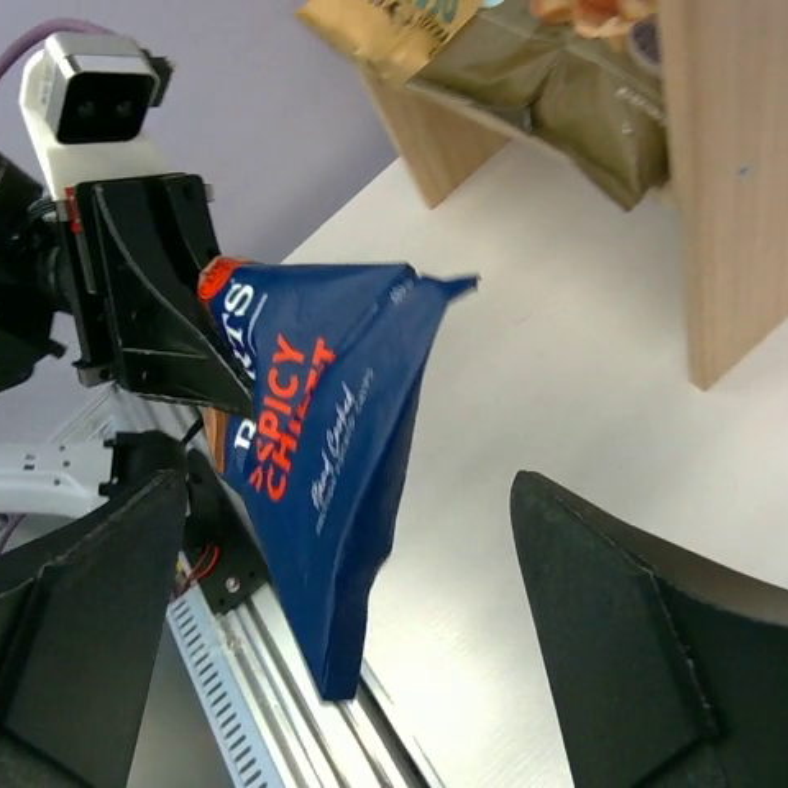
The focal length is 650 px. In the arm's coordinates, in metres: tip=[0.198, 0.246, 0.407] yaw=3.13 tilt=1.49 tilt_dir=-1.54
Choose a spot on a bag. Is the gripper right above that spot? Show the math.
Bag: pixel (334, 340)
Going straight down, the gripper lands at: (604, 722)
Error right in the picture ~ -0.016 m
Error up in the picture ~ 0.065 m
Picture right, in the arm's axes = (cos(yaw), sin(yaw)) = (cos(3.13), sin(3.13)) = (-1.000, 0.012)
Picture up, in the arm's axes = (-sin(yaw), cos(yaw)) = (-0.012, -1.000)
Move = error right * picture right + error up * picture up = -0.016 * (-1.000, 0.012) + 0.065 * (-0.012, -1.000) = (0.015, -0.065) m
Target = tip + move = (0.198, 0.246) + (0.015, -0.065) = (0.213, 0.181) m
Distance to move = sqrt(0.015**2 + (-0.065)**2) = 0.067 m
Lined up (within 0.02 m)? 0.067 >= 0.02, so no
